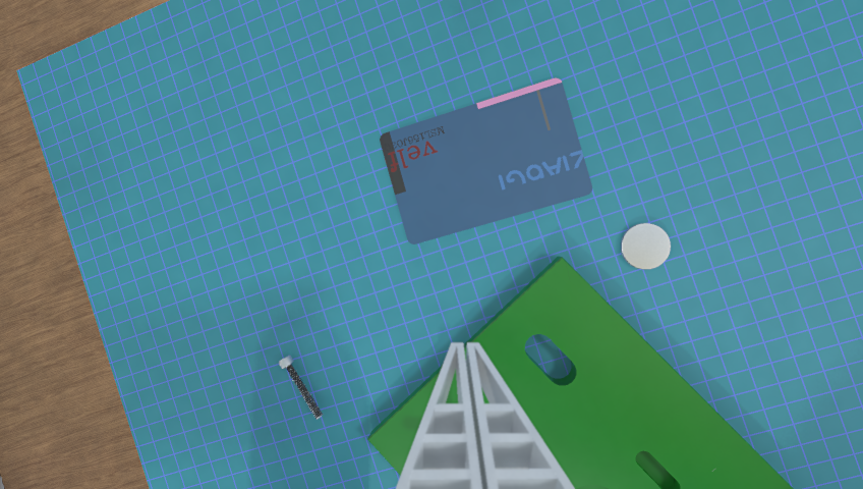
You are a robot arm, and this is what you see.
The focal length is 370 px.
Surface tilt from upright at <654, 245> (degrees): 90 deg
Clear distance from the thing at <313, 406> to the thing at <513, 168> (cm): 7.9 centimetres
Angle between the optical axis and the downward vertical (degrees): 6 deg
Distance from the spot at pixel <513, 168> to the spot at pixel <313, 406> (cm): 14.5 centimetres
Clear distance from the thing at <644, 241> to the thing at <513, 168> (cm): 2.3 centimetres
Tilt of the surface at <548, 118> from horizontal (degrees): 0 deg
